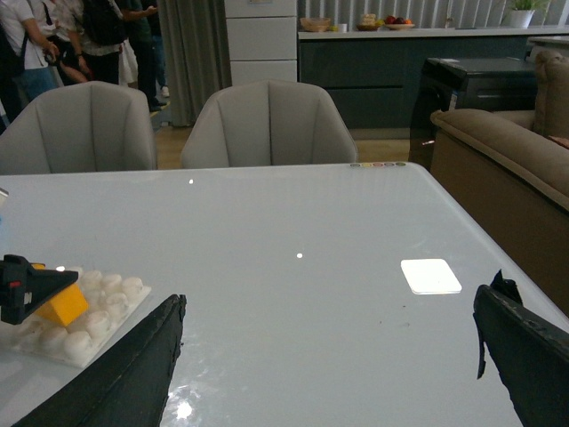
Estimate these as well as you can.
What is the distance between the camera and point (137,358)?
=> 74 millimeters.
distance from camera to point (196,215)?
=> 676 millimeters.
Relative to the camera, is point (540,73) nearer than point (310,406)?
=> No.
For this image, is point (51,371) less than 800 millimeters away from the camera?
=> Yes.
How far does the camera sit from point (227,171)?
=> 855 millimeters.
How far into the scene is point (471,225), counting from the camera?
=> 628 millimeters.
